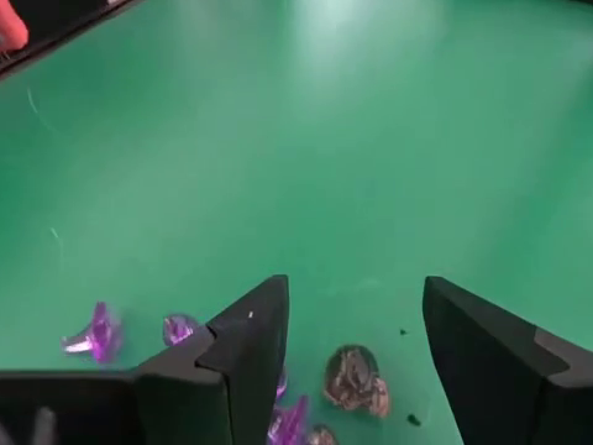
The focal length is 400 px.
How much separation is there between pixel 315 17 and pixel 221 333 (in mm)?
286

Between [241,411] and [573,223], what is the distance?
0.590 ft

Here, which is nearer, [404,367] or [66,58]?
[404,367]

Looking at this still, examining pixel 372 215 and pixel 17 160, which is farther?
pixel 17 160

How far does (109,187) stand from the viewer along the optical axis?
0.21 meters

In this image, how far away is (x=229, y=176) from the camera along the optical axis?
212 mm

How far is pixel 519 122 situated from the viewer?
218 millimetres

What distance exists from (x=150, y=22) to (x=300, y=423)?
303 mm

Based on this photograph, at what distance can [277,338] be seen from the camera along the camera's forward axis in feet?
0.29

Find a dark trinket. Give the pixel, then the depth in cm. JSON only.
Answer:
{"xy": [353, 381], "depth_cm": 13.9}

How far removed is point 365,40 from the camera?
27.7 cm

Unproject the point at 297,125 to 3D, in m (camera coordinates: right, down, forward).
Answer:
(0.001, -0.055, 0.231)

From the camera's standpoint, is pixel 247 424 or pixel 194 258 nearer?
pixel 247 424

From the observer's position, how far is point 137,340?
6.43 inches

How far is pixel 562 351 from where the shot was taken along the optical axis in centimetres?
6.2

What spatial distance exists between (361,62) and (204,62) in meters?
0.11

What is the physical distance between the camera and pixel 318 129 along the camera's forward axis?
0.23 metres

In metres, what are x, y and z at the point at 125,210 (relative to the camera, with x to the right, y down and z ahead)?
(-0.085, -0.006, 0.204)
